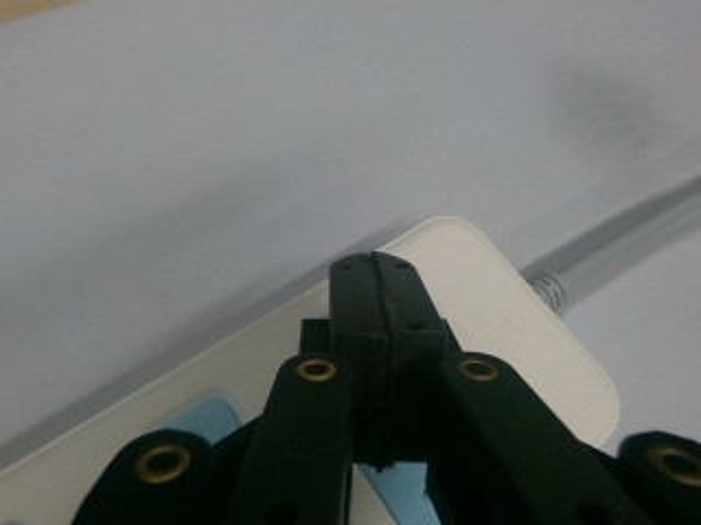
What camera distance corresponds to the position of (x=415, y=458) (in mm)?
81

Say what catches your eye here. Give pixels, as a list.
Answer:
- cable (669,206)

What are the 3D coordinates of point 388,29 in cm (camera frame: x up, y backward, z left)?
(10.5, -21.4, -1.7)

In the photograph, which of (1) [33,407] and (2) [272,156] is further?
(2) [272,156]

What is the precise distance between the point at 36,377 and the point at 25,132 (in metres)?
0.085

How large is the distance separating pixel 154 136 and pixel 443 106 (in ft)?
0.379

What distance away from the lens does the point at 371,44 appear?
208 millimetres

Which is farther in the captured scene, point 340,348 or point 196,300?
point 196,300

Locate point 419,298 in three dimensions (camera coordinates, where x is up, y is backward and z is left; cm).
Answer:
(-0.7, -8.8, -1.3)

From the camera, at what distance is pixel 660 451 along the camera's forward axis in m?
0.059

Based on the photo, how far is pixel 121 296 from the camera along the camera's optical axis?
0.448 feet

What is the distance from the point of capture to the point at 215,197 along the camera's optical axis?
158 millimetres

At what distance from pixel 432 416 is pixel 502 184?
0.133 metres

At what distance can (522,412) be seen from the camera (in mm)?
63

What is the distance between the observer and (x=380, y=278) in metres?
0.094

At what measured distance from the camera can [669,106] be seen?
0.233m

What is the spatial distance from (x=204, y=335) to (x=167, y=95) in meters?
0.094

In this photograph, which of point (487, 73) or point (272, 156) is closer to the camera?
point (272, 156)
